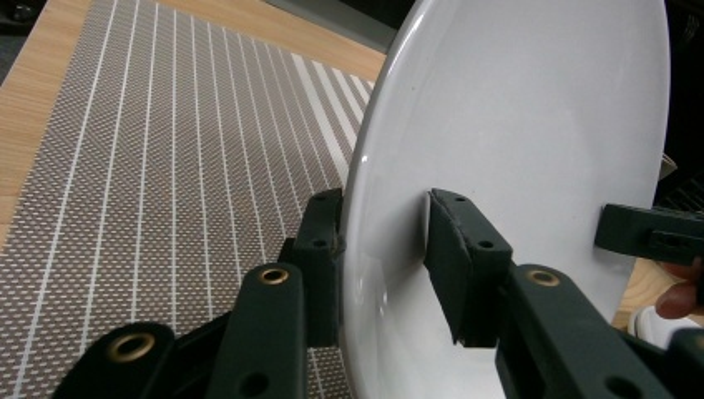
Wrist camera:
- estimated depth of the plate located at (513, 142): 134 millimetres
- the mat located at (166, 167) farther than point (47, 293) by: 59 millimetres
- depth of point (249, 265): 161 millimetres
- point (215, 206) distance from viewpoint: 174 millimetres
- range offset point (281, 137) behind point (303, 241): 166 millimetres
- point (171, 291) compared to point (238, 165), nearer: Point (171, 291)
